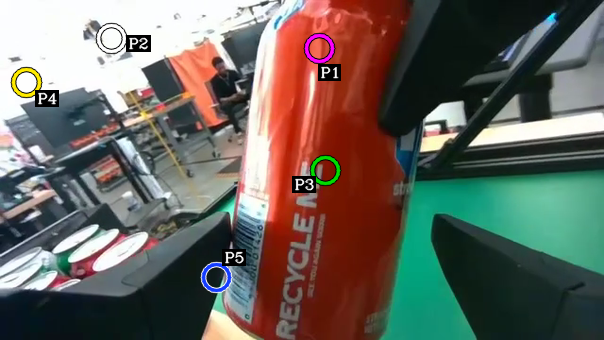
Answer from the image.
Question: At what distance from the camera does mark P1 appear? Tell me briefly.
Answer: The z-distance from the camera to mark P1 is 0.08 m.

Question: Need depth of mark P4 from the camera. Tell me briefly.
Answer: Seen from the camera, mark P4 lies at a depth of 4.28 m.

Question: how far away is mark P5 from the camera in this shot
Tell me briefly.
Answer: The distance from the camera to mark P5 is 0.09 m.

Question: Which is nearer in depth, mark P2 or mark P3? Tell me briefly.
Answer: Of mark P2 and mark P3, the lower depth value goes to mark P3.

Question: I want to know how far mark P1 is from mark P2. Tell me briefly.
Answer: A straight line from mark P1 to mark P2 would be 6.01 m long.

